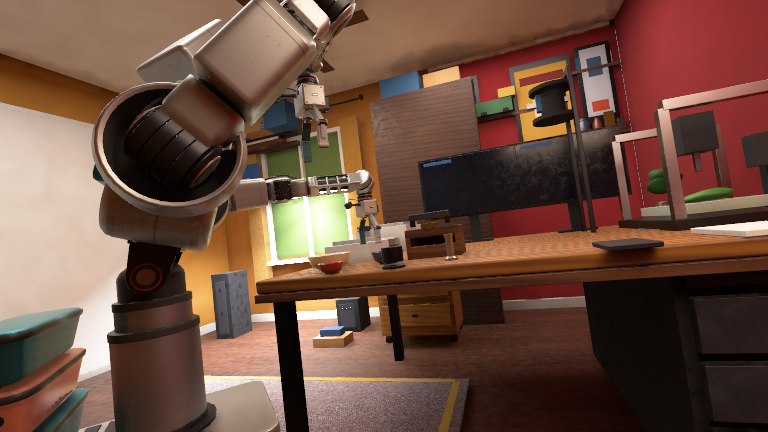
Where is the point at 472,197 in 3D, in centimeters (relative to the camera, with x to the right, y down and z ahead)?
(55.2, -11.5, 219.3)

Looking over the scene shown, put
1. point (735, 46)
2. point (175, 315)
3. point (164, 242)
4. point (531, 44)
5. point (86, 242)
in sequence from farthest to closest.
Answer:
1. point (531, 44)
2. point (86, 242)
3. point (735, 46)
4. point (175, 315)
5. point (164, 242)

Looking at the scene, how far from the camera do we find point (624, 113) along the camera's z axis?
130.14 inches

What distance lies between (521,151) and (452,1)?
1.515m

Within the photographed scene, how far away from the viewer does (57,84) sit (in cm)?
309.7

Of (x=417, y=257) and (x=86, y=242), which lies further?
(x=86, y=242)

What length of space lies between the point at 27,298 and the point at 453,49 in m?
4.216

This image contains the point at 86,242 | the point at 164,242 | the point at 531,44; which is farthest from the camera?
the point at 531,44

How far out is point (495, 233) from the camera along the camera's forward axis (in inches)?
143.88

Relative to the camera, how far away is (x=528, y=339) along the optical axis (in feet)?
8.622

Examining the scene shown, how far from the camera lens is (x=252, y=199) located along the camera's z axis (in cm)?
119.8

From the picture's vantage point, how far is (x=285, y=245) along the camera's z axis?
4427mm

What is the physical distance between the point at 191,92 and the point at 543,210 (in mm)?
3546

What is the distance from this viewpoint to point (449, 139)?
3270 mm

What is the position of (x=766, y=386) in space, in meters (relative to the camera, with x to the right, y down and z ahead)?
(0.939, 0.418, 0.863)

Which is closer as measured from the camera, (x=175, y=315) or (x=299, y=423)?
(x=175, y=315)

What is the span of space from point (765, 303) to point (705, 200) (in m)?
0.738

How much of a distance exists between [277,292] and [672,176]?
1.491 metres

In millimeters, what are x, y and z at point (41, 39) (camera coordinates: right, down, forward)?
(-2585, -1332, 2654)

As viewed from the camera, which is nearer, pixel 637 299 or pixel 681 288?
pixel 681 288

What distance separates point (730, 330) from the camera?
0.887m

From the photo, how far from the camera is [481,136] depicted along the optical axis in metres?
3.712

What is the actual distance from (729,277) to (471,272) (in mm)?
633
